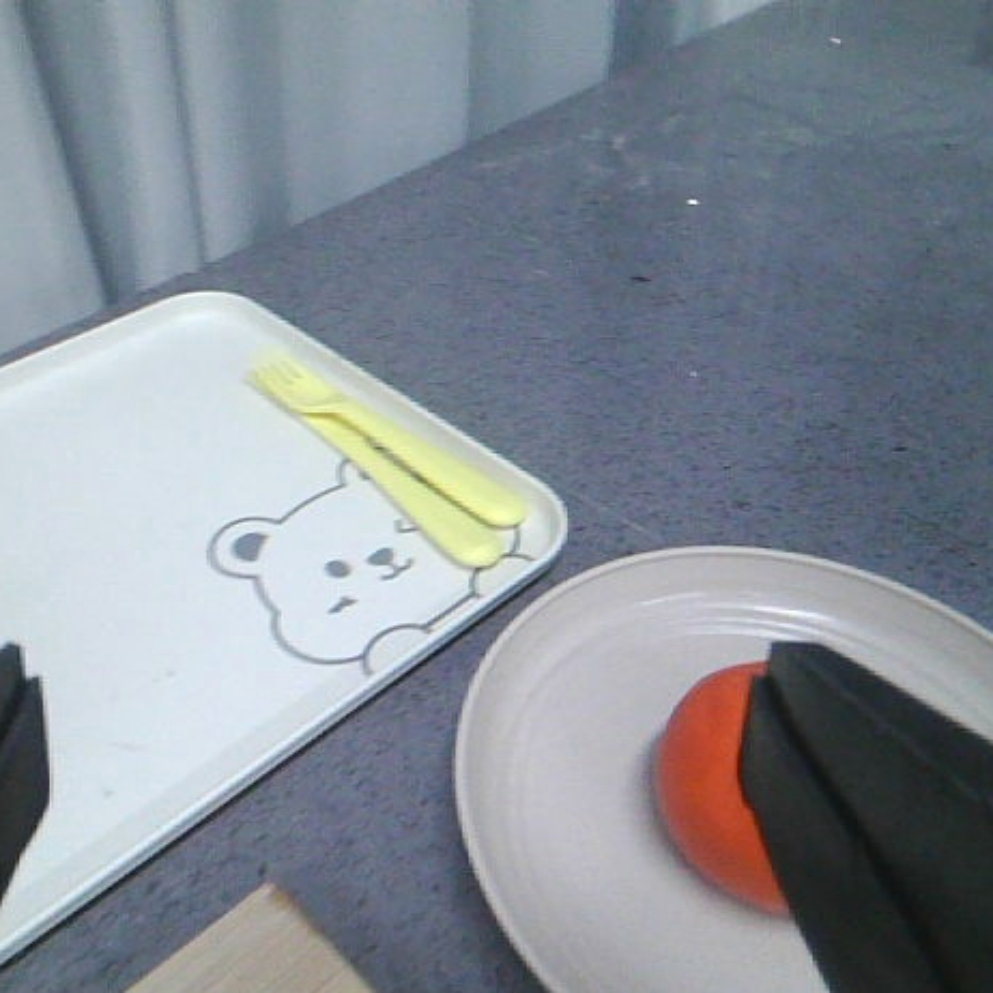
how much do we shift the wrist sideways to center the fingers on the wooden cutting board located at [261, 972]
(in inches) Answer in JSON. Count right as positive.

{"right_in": -1.3}

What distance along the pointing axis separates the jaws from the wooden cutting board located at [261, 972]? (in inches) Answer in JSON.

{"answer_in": 4.8}

